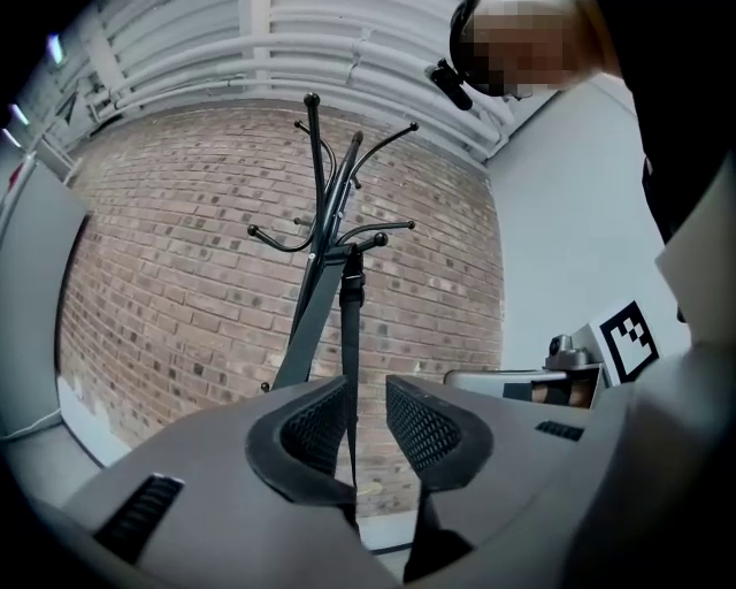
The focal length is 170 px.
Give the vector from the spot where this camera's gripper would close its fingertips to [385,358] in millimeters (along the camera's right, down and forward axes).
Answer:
(61, 188, 499)

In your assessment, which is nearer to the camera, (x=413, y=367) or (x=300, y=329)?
(x=300, y=329)

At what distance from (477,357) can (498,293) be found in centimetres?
37.5

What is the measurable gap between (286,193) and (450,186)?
0.89 m

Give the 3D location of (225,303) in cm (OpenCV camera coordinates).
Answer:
(-48.5, 3.7, 50.2)

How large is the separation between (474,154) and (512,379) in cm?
171.4

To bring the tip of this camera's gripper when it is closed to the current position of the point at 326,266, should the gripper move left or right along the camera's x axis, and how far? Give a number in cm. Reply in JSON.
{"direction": "left", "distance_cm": 6.9}

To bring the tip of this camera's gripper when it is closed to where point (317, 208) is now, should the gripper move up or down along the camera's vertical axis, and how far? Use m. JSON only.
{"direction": "up", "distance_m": 0.198}

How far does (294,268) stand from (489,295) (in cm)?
92.6

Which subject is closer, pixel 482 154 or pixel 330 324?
pixel 330 324

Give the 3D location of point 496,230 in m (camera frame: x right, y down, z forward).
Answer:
(0.825, -0.395, 0.923)

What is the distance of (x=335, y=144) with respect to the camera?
0.73 meters

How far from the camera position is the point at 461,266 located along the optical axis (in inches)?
30.67

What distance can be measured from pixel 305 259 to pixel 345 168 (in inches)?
13.75

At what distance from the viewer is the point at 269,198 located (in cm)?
60.1

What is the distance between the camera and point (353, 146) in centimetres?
36.9

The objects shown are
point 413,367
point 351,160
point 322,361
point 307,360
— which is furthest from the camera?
point 413,367

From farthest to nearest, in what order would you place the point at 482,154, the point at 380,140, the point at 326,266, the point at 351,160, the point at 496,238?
1. the point at 482,154
2. the point at 496,238
3. the point at 380,140
4. the point at 351,160
5. the point at 326,266

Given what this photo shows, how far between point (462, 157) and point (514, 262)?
2.916 feet

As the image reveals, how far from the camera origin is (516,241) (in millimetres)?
813

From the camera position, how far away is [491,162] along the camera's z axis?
1038mm

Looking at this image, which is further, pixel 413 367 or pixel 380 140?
pixel 380 140

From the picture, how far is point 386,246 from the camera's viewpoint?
2.263 feet

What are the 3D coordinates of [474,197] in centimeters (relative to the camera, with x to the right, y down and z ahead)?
(69.0, -61.2, 92.9)

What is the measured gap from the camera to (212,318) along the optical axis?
1.574ft

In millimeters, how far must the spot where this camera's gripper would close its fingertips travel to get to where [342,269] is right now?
166

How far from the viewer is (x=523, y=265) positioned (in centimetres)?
75.7
